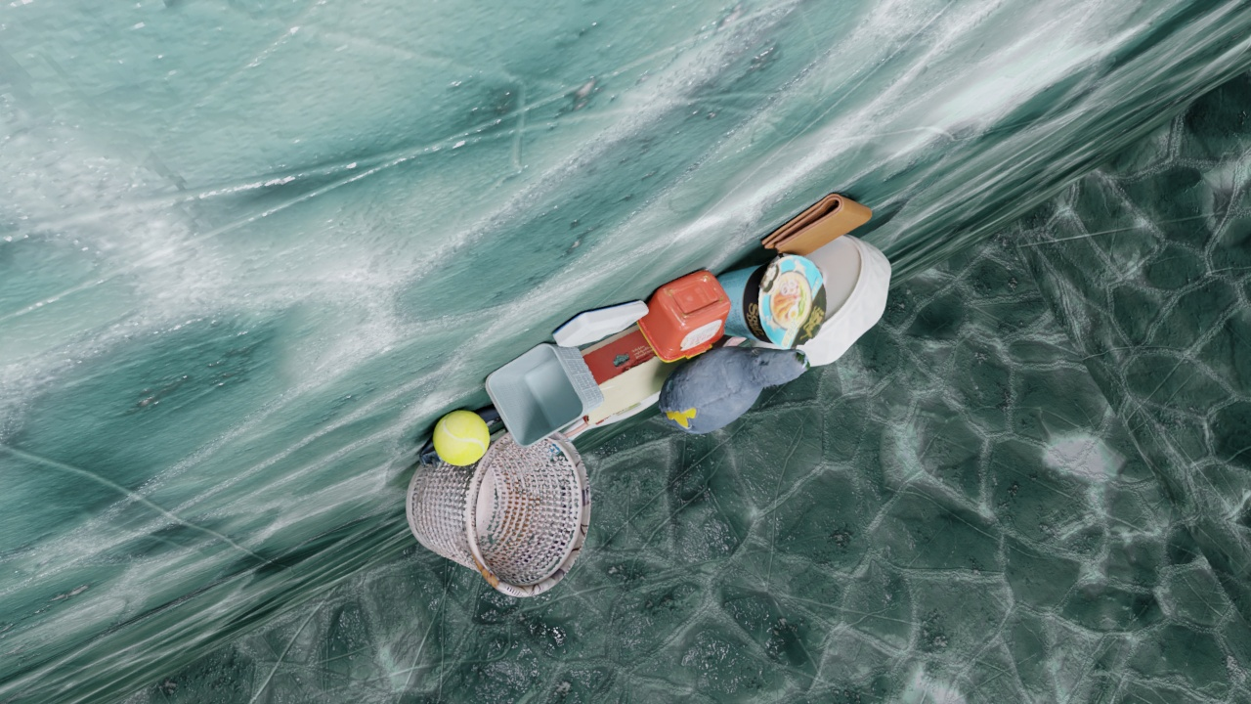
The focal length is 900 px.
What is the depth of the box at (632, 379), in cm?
115.4
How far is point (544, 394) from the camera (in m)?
0.96
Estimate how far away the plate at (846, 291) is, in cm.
114.6
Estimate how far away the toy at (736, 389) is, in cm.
108.2
